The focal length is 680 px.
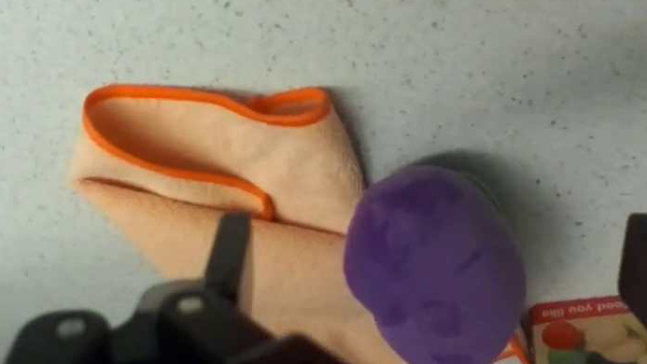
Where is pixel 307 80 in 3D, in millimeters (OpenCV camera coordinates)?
(-7, -42, 283)

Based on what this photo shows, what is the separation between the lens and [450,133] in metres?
0.287

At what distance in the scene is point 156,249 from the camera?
1.075ft

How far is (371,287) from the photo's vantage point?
0.853 ft

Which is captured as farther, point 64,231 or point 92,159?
point 64,231

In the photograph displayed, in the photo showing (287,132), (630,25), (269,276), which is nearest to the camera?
(630,25)

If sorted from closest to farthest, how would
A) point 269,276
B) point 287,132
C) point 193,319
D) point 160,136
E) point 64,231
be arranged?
point 193,319
point 287,132
point 160,136
point 269,276
point 64,231

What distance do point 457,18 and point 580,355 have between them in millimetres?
155

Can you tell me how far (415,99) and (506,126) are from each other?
0.126ft

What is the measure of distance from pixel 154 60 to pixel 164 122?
29 mm

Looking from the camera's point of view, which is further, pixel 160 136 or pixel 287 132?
pixel 160 136

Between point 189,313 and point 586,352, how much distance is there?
0.776 ft

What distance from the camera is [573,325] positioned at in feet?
1.035

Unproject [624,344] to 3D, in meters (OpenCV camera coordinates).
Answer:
(0.126, 0.068, 0.297)

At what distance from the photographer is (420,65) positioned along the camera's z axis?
0.270 metres

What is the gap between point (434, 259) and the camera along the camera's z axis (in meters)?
0.250

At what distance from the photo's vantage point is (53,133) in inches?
12.83

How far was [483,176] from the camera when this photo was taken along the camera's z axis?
298 mm

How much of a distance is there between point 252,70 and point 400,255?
0.099 metres

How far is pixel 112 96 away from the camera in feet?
0.984

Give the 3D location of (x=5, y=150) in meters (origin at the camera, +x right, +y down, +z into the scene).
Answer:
(-0.161, -0.016, 0.340)

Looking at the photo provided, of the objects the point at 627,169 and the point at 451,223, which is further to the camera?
the point at 627,169
